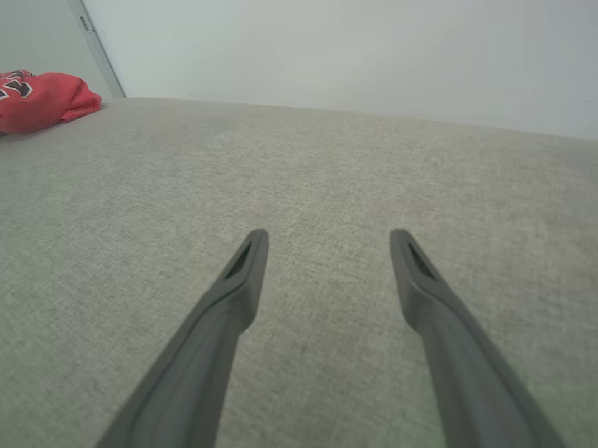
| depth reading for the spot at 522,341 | 9.8cm. |
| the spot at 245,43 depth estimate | 57.3cm. |
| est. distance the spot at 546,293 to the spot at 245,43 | 62.4cm. |
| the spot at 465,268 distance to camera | 12.6cm. |
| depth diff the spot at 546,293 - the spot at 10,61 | -55.1cm. |
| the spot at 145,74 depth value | 77.8cm. |
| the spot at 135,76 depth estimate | 80.2cm. |
